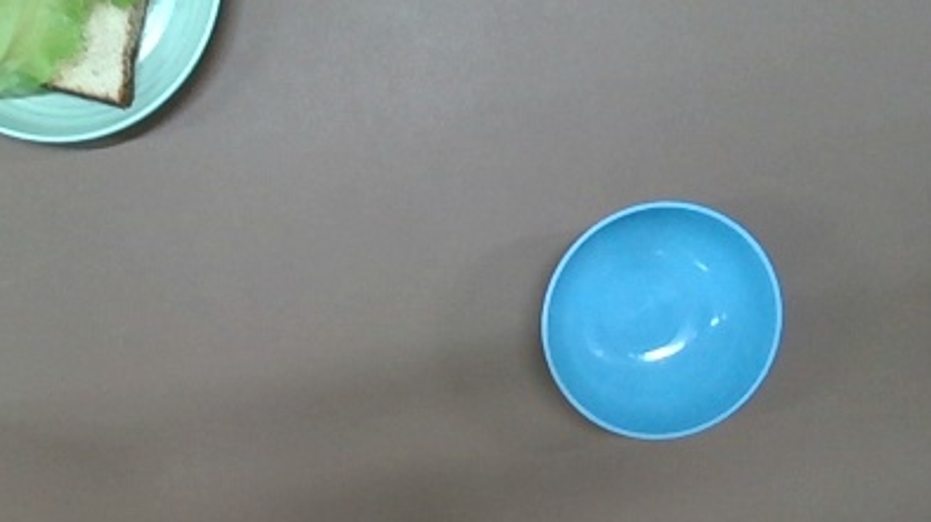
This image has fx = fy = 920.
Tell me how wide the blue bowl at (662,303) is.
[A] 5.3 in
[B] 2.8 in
[A] 5.3 in
